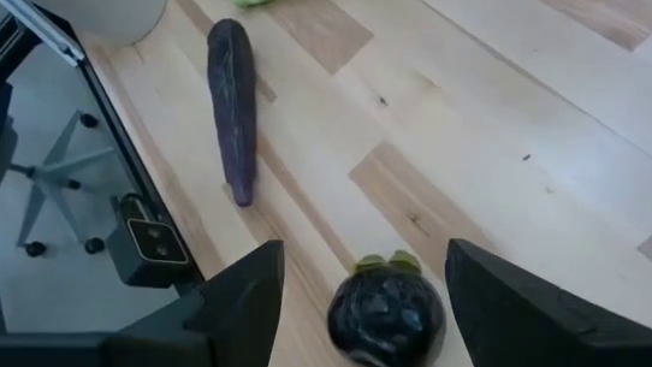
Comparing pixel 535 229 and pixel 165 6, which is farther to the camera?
pixel 165 6

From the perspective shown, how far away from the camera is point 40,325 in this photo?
1819mm

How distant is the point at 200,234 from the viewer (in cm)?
33.3

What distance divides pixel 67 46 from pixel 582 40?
542 millimetres

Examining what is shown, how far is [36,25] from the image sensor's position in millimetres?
461

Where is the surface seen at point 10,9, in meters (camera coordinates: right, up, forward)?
(-0.352, 0.194, 0.438)

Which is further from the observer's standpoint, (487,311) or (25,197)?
(25,197)

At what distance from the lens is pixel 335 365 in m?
0.256

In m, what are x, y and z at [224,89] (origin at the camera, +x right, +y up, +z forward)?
(-0.083, 0.076, 0.321)

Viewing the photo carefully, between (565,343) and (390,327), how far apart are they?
149mm

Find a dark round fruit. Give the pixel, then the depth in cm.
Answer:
[386, 320], 19.9 cm

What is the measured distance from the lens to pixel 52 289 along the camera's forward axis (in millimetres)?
1849

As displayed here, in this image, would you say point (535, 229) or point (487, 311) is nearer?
point (487, 311)

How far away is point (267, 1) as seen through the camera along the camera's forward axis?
37.6 cm

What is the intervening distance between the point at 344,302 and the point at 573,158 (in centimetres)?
16.0

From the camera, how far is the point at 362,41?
31.7cm

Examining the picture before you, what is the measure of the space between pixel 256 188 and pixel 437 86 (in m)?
0.160

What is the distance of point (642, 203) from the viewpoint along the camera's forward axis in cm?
20.9
